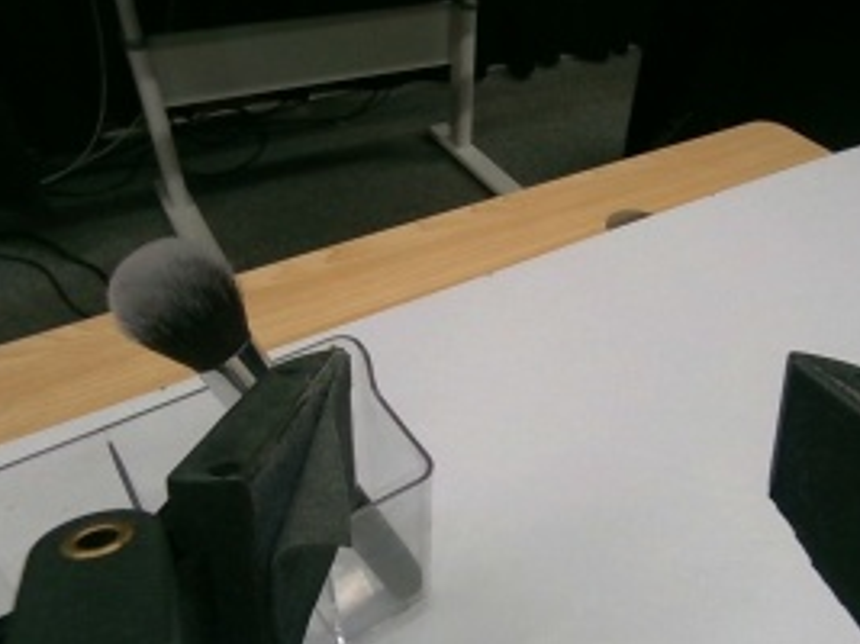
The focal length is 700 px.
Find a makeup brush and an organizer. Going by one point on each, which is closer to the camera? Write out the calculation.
Makeup brush: at (175, 301), depth ≈ 19.3 cm
Organizer: at (104, 471), depth ≈ 22.1 cm
Comparison: 19.3 < 22.1
Closer: makeup brush
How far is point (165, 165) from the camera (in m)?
1.508
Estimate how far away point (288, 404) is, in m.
0.084
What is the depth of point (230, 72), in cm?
151.9
